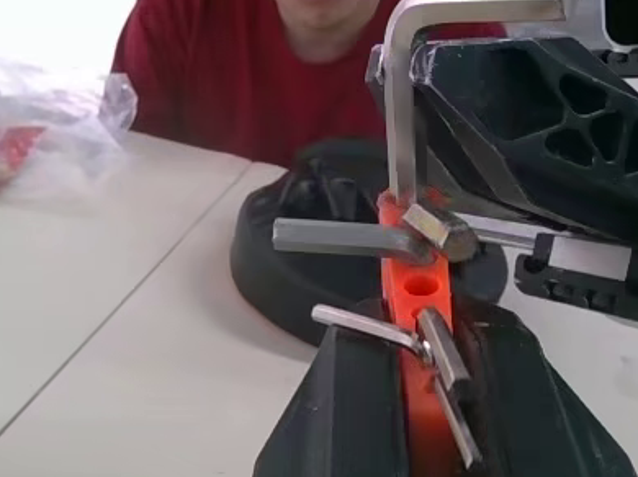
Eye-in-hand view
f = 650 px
<question>how far away is pixel (455, 463) from the camera in this shot
A. 4.6 centimetres
B. 7.0 centimetres</question>
<answer>B</answer>
<question>depth check: the silver hex key at (401, 92) vs pixel (285, 108), which is farther
A. the silver hex key at (401, 92)
B. pixel (285, 108)</question>
<answer>B</answer>
<question>Pixel (285, 108) to the silver hex key at (401, 92), how far?
A. 15.2 centimetres
B. 32.4 centimetres
C. 69.1 centimetres</question>
<answer>C</answer>
<question>How far from the camera would you say pixel (599, 128) is?
A. 16.0 centimetres
B. 25.2 centimetres
C. 10.2 centimetres
D. 6.5 centimetres</question>
<answer>C</answer>
<question>Judging by depth only, is pixel (452, 196) nearer to the viewer than pixel (537, 345)?
A. No
B. Yes</question>
<answer>A</answer>
<question>How far off is the orange holder at (421, 299) from whoever took this picture?
A. 8.3 centimetres
B. 4.7 centimetres
C. 2.6 centimetres
D. 14.9 centimetres</question>
<answer>A</answer>
<question>is pixel (444, 430) further away than 10 centimetres from cam
A. Yes
B. No</question>
<answer>B</answer>
